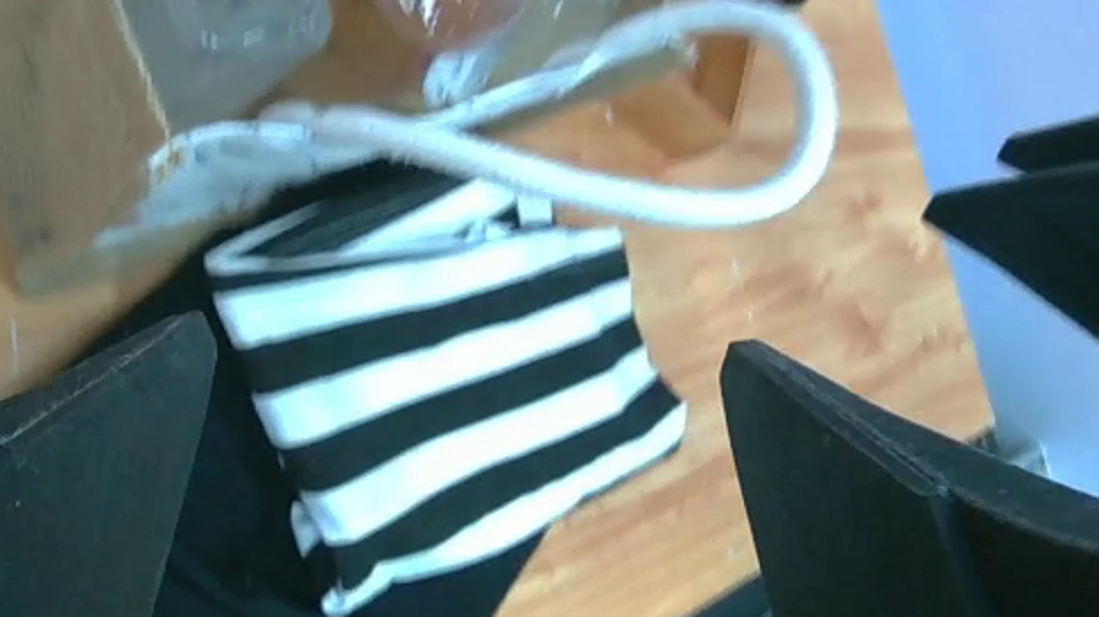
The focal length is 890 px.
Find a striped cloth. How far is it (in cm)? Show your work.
Location: (451, 376)
Edges: (378, 181), (518, 541)
Size in the image = sqrt((518 - 378)^2 + (541 - 181)^2) = 386 px
Real size ≈ 16.5 cm
Depth = focal length * real size / size in the image = 890 * 16.5 / 386 = 38.0 cm
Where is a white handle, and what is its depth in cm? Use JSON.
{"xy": [426, 141], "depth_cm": 21.2}
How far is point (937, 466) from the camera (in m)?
0.089
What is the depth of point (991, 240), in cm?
30.1
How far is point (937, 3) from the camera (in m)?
0.783
